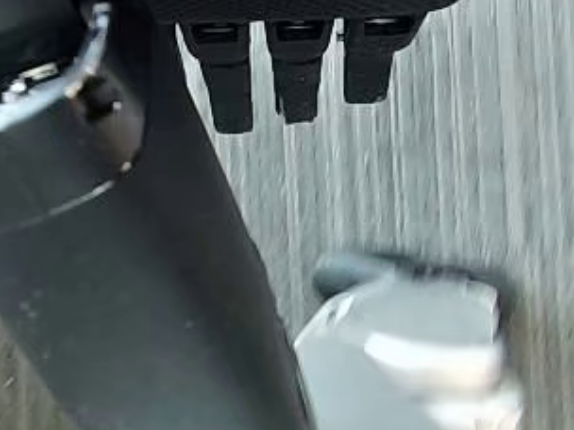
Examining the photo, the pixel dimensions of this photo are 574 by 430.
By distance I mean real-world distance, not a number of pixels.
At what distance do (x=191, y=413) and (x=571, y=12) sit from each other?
626mm

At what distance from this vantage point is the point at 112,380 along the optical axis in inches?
3.13

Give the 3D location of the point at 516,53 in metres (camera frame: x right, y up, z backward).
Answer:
(0.233, 0.166, -0.596)

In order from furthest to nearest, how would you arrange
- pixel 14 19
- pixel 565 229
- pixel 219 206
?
pixel 565 229, pixel 219 206, pixel 14 19

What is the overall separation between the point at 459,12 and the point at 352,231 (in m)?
0.258

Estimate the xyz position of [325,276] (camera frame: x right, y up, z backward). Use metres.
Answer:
(0.041, -0.067, -0.636)

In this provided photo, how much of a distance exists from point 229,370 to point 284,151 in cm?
56.3

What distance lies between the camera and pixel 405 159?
0.620 metres

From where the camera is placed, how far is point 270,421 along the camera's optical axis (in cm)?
9.6

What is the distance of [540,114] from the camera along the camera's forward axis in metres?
0.597

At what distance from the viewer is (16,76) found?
5.8cm

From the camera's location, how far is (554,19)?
1.929 feet

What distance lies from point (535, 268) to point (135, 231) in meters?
0.607

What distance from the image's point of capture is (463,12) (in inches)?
23.61

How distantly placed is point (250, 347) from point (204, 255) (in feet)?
0.064

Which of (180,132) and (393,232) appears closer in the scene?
(180,132)

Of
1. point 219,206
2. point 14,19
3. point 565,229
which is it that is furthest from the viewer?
point 565,229

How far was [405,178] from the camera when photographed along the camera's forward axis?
0.621m

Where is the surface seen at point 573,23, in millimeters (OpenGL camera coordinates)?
(284, 193, -586)

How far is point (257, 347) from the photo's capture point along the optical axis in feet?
0.291

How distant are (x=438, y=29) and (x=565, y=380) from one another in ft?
1.239

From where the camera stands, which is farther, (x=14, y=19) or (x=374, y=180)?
(x=374, y=180)

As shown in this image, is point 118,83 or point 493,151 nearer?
point 118,83
